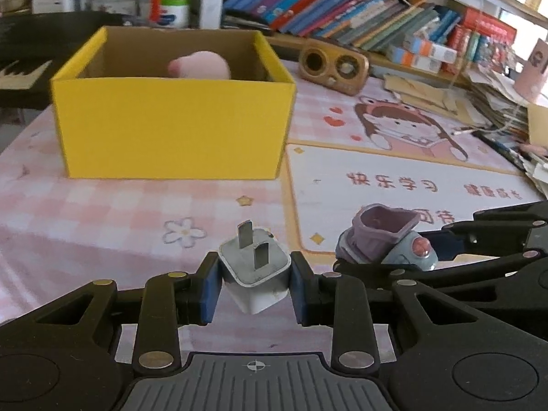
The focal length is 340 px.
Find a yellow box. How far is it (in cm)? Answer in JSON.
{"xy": [127, 120], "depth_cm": 30.5}
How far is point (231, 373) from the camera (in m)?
0.057
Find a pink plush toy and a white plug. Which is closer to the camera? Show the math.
Pink plush toy: pixel (201, 64), depth ~ 39.6 cm
White plug: pixel (255, 261), depth ~ 13.1 cm
Compare the depths: 13.1 < 39.6
Closer to the camera: white plug
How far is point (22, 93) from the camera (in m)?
0.476
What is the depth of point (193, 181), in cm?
36.1
